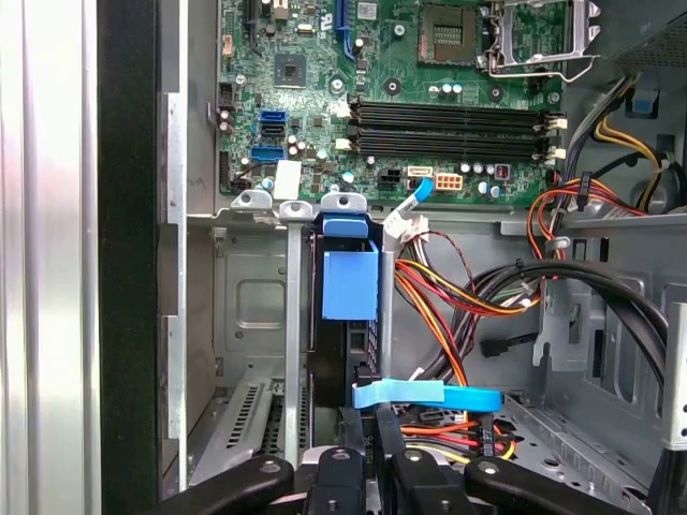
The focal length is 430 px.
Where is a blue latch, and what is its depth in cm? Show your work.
Position in the image: (433, 394)
Endpoints: (353, 393), (501, 398)
Apparent span = √((501 - 353)² + (398 - 393)²) = 148 px
Real span ≈ 5.6 cm
Depth = focal length × real span / apparent span = 430 × 5.6 / 148 = 16.3 cm
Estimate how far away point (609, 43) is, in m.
0.269
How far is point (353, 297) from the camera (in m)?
0.161
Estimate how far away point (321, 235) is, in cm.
16.1
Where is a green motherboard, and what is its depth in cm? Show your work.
Position in the image: (298, 59)
Endpoints: (219, 97), (558, 104)
Apparent span = √((558 - 219)² + (104 - 97)²) = 339 px
Real span ≈ 24.0 cm
Depth = focal length × real span / apparent span = 430 × 24.0 / 339 = 30.4 cm
